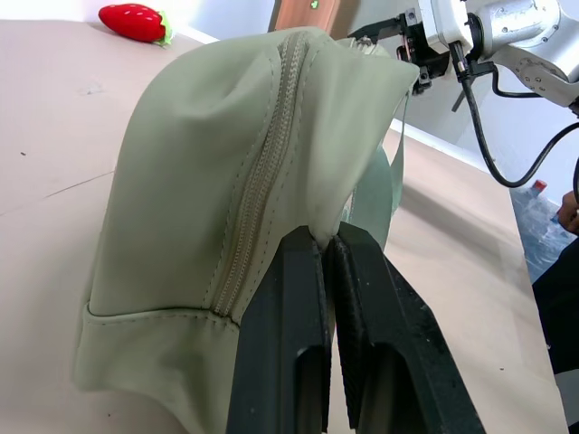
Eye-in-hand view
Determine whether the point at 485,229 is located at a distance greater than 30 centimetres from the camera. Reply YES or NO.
YES.

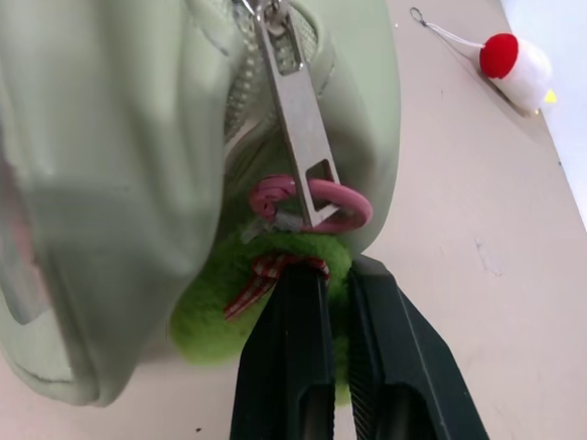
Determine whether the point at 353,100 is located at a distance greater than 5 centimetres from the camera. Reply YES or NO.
YES.

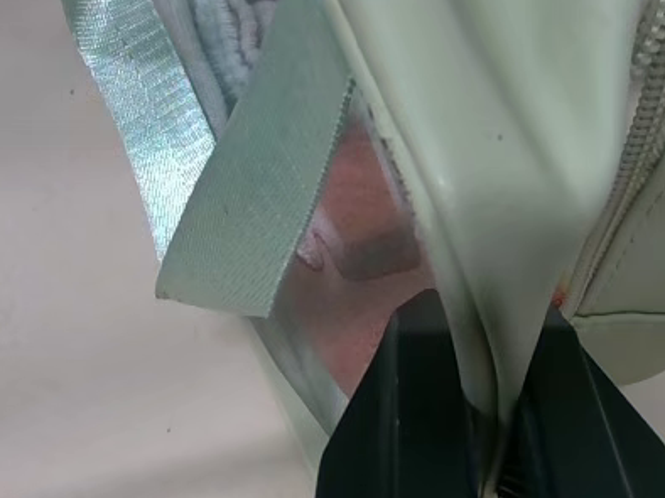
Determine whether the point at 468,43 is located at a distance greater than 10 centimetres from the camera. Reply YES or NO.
NO.

